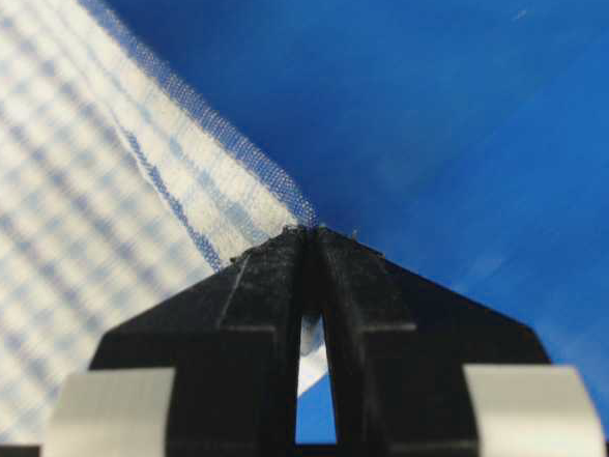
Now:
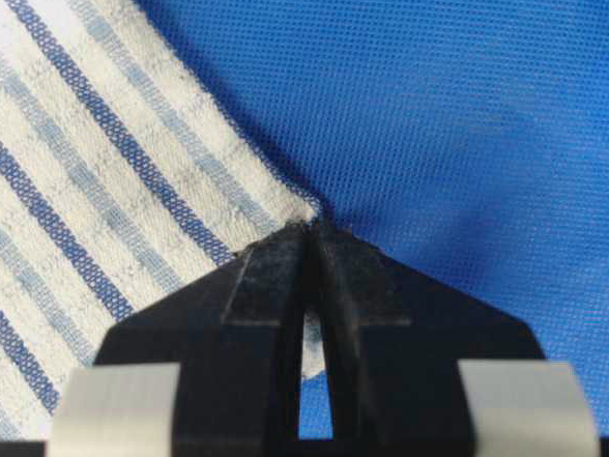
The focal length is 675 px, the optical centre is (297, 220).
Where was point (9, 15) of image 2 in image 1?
[4, 242]
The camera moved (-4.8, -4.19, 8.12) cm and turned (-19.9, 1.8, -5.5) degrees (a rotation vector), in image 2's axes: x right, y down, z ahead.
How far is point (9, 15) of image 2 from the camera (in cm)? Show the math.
Same point in image 1: (4, 242)
Lens distortion: small
Without the rotation = (4, 242) rotated by (19.9, -1.8, 5.5) degrees = (-29, -33)
Disparity in y = -33 − 15 = -48 px
Pixels from centre = -33 − 220 = -253 px
Depth = (focal length × move down − pixels from centre × move ahead) ÷ disparity = (675 × (-4.19) − (-253) × 8.12) ÷ (-48) = (-2828.25 − (-2054.36)) ÷ (-48) = -773.89 ÷ (-48) = 16.1 cm
